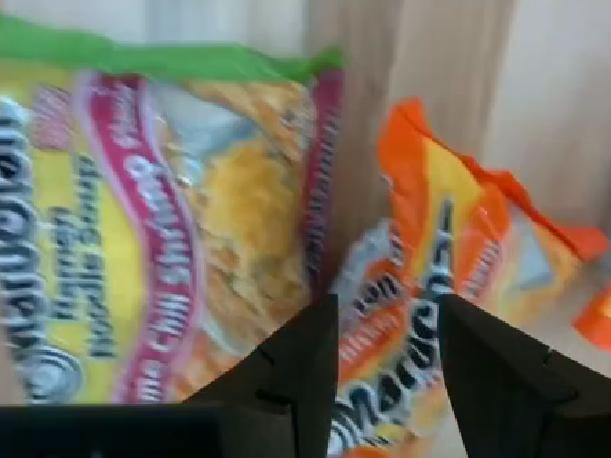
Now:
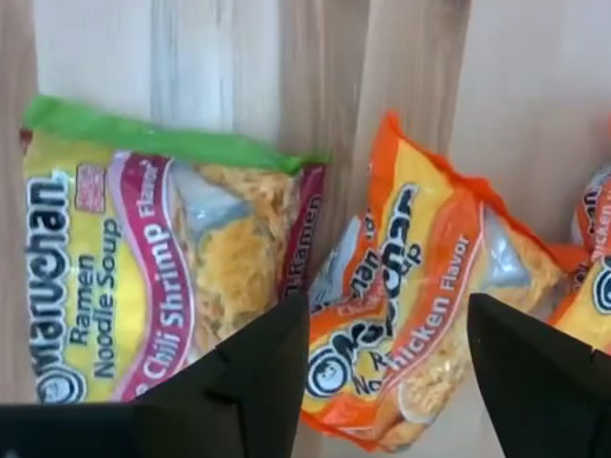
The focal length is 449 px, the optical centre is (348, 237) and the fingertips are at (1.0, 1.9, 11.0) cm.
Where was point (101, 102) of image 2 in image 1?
[59, 14]
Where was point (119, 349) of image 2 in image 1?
[116, 321]
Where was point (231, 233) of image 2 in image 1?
[236, 159]
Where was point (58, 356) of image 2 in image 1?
[40, 336]
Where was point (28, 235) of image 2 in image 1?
out of view
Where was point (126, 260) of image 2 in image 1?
[108, 205]
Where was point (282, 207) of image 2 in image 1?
[295, 123]
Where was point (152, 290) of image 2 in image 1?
[145, 240]
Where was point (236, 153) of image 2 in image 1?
[230, 65]
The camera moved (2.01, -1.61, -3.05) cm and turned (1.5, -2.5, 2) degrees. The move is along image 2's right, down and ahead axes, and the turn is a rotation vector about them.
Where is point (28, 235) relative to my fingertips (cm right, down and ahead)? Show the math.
Same point in image 1: out of view, so can't triangulate
Depth ≈ 16.5 cm
Right of the camera = (x - centre x) × depth / focal length = (28 - 348) × 16.5 / 449 = -11.8 cm
Down from the camera = (y - centre y) × depth / focal length = (235 - 237) × 16.5 / 449 = -0.1 cm
Offset = (right, down, depth) - fingertips = (-11.8, -0.1, 16.5) - (1.0, 1.9, 11.0) = (-12.8, -2.0, 5.5) cm
Between the fingers? no
